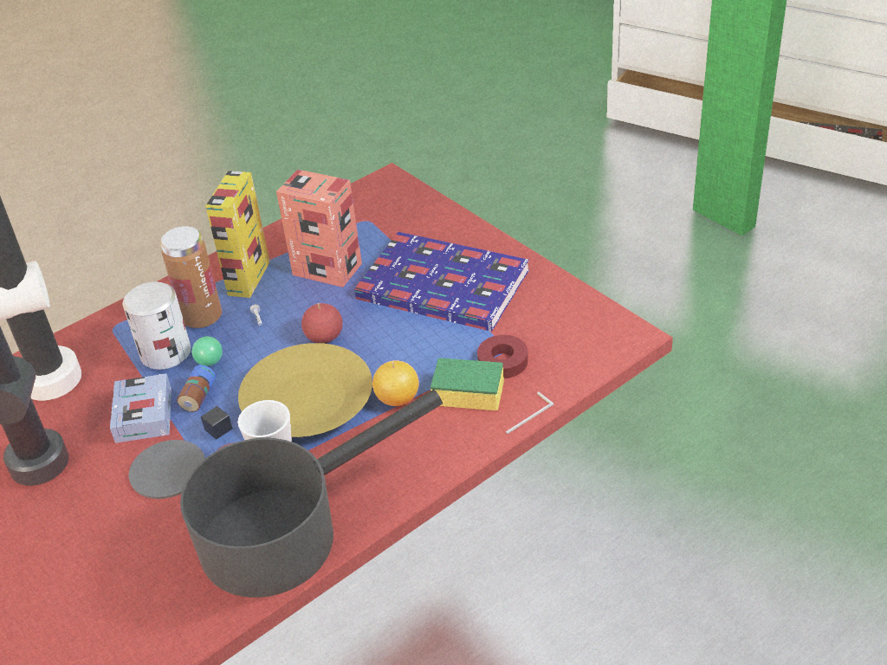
1. Tell me the distance between the camera and the pot at (272, 505).
The camera is 1.4 m from the pot at (272, 505).
2. What's the camera depth reading for the plate at (310, 385)?
Estimated at 1.6 m.
3. How far away does the surface at (390, 128) sit from the point where this was shot?
Somewhere near 3.4 m.
4. Would you say the box at (320, 227) sits under 0.71 m away from the camera?
No
5. Please tell me the depth of the surface at (462, 373) as seen from the camera.
The surface at (462, 373) sits about 1.6 m away.
6. Depth to the ball at (207, 351), please.
About 1.6 m.
7. Tell me which of the surface at (411, 91) and the surface at (579, 437) sits nearer to the lens.
That would be the surface at (579, 437).
8. In this picture, how far from the camera is the surface at (385, 377)?
The camera is 1.5 m from the surface at (385, 377).
